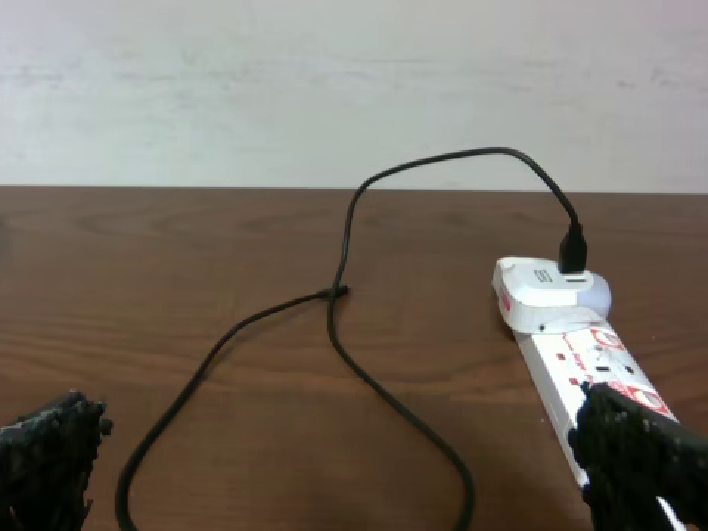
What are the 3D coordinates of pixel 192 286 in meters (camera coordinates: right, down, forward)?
(-0.146, 0.019, 0.425)

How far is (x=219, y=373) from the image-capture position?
334 mm

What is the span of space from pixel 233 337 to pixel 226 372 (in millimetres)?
37

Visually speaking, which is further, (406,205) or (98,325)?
(406,205)

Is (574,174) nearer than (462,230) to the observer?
No

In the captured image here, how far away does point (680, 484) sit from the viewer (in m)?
0.069

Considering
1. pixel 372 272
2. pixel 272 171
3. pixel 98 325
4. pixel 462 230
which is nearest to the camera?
pixel 98 325

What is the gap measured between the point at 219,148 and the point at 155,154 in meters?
0.084

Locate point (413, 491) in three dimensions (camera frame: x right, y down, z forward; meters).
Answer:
(0.032, 0.122, 0.259)

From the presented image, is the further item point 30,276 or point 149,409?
point 30,276

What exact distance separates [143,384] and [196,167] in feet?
1.133

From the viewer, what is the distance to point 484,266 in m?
0.449

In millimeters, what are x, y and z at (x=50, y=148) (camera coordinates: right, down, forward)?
(-390, -151, 590)

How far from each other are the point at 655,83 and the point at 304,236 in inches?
16.17

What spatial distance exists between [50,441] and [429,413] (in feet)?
0.843

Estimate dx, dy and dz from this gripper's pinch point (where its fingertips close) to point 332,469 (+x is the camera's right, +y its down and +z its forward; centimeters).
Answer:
(-0.7, 8.1, 17.5)

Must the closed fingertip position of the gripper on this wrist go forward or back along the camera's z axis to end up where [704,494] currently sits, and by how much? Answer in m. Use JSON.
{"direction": "back", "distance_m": 0.030}

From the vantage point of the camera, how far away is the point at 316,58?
0.525 m

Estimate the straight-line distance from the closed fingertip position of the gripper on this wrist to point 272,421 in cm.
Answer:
21.9

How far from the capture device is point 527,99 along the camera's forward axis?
1.769 feet

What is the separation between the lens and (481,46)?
0.513 metres

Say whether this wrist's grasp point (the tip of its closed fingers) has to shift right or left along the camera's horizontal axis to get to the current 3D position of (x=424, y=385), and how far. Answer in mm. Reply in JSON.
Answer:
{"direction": "right", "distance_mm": 52}

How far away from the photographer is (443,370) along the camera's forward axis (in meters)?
0.335

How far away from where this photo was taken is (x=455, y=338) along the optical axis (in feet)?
1.192

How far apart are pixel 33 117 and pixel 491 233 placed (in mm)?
567

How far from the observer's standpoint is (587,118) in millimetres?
547

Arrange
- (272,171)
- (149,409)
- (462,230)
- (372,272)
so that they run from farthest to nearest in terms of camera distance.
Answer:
(272,171) > (462,230) > (372,272) > (149,409)
